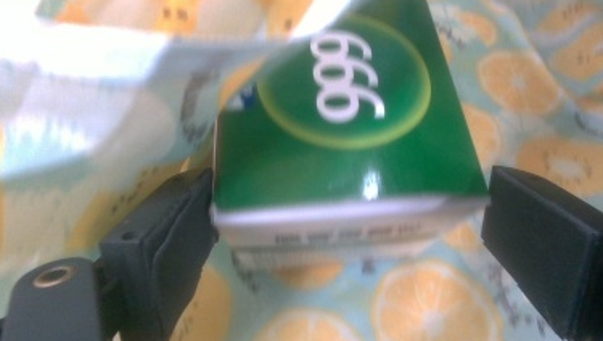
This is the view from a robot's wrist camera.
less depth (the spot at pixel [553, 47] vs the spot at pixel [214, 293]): spot at pixel [214, 293]
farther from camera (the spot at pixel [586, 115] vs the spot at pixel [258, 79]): spot at pixel [586, 115]
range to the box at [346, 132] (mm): 83
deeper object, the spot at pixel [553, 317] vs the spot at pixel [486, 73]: spot at pixel [486, 73]
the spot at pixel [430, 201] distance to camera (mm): 77
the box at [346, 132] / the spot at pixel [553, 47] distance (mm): 213
